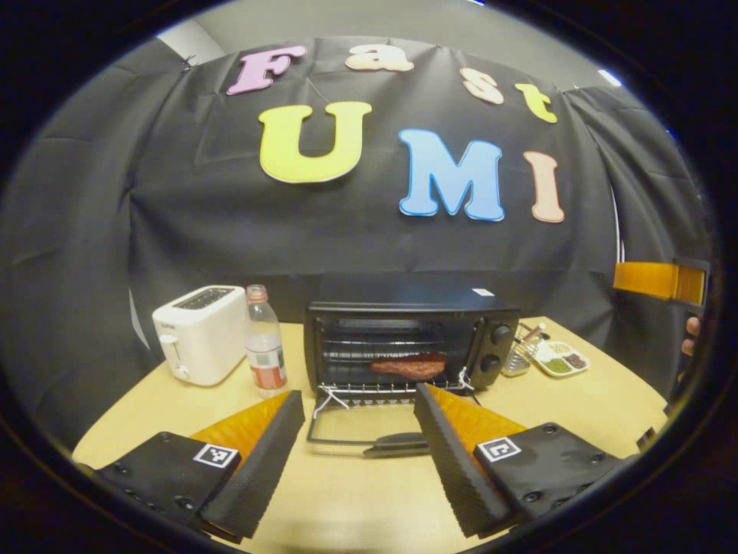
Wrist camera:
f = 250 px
Identify the one closer to the camera: the surface at (280, 440) or the surface at (399, 390).
The surface at (280, 440) and the surface at (399, 390) differ in depth, and the closer of them is the surface at (280, 440).
Identify the one closer to the camera: the surface at (247, 405) or the surface at (441, 445).
The surface at (247, 405) and the surface at (441, 445) differ in depth, and the closer of them is the surface at (441, 445).
From the camera, how far is the surface at (424, 240)?
The surface at (424, 240) is at a depth of 68.3cm.
What depth would a depth sensor at the camera report for the surface at (440, 247)?
The distance from the camera to the surface at (440, 247) is 69.1cm.
Compute the depth of the surface at (190, 251) in camera coordinates.
The distance between the lens and the surface at (190, 251) is 61.0cm.
